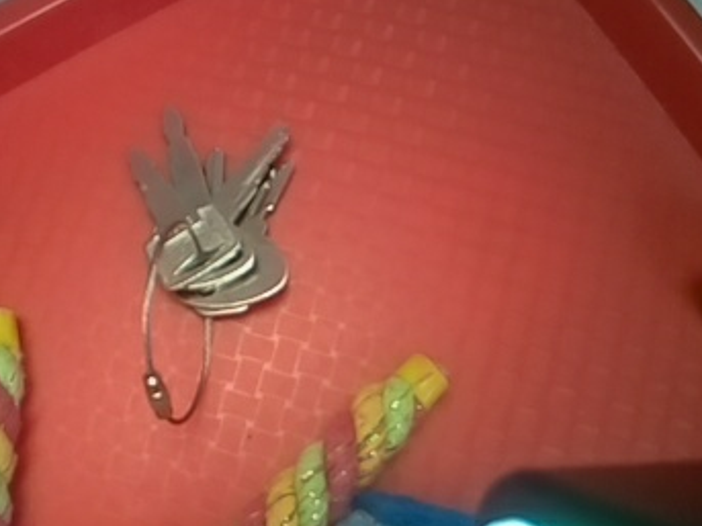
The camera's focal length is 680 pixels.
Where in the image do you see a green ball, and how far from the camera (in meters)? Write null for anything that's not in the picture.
null
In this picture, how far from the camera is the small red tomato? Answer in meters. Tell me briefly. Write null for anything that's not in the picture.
null
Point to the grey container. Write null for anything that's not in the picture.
null
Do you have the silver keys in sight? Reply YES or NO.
YES
